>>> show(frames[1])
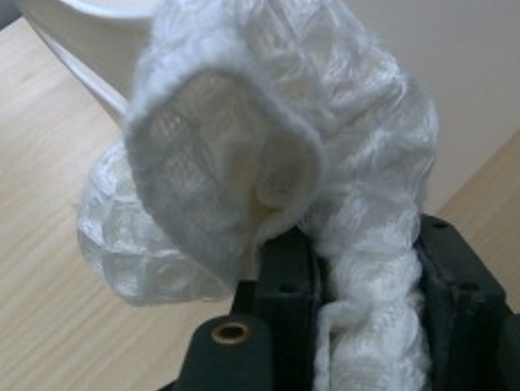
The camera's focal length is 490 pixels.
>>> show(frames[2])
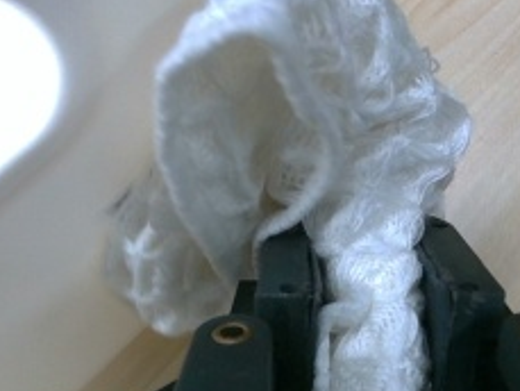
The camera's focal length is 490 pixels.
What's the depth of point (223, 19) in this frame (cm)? Looking through the camera, point (223, 19) is about 7.8 cm away.
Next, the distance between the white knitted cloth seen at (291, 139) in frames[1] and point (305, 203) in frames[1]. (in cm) The white knitted cloth seen at (291, 139) in frames[1] and point (305, 203) in frames[1] are 1.3 cm apart.
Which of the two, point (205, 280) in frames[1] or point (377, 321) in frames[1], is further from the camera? In terms of distance to the camera, between point (205, 280) in frames[1] and point (377, 321) in frames[1] the larger belongs to point (205, 280) in frames[1].
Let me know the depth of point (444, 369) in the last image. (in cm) Measured from the camera, point (444, 369) in the last image is 7.1 cm away.
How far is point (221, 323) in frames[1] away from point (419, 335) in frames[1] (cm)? Point (419, 335) in frames[1] lies at a distance from point (221, 323) in frames[1] of about 3.2 cm.
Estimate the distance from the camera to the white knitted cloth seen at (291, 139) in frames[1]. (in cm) By my estimate, the white knitted cloth seen at (291, 139) in frames[1] is 7.9 cm from the camera.
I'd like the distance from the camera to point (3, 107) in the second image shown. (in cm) The range from the camera to point (3, 107) in the second image shown is 21.9 cm.
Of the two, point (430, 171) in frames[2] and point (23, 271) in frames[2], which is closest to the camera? When point (430, 171) in frames[2] and point (23, 271) in frames[2] are compared by distance to the camera, the closer is point (430, 171) in frames[2].
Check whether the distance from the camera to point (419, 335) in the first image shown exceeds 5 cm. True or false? true
